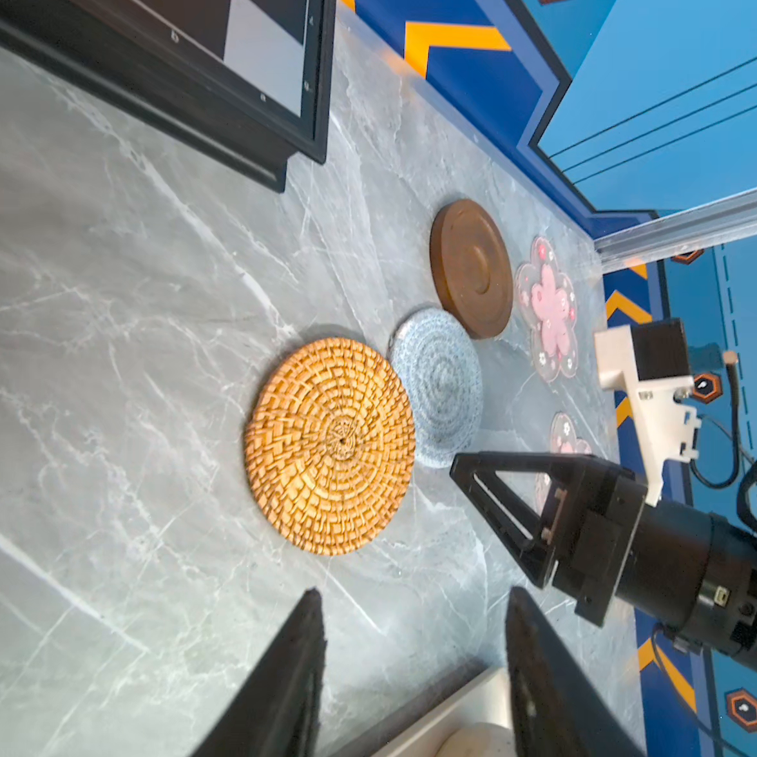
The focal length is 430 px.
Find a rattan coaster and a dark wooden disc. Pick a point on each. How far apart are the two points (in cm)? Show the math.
Rattan coaster: at (330, 431), depth ~ 23.2 cm
Dark wooden disc: at (472, 275), depth ~ 35.6 cm
Gap across the image ~ 13.8 cm
Depth gap = 35.6 - 23.2 = 12.4 cm
Distance = sqrt(gap across the image**2 + depth gap**2) = sqrt(13.8**2 + 12.4**2) = 18.6 cm
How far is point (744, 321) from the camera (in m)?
0.602
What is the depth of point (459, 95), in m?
0.406
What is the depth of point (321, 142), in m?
0.206
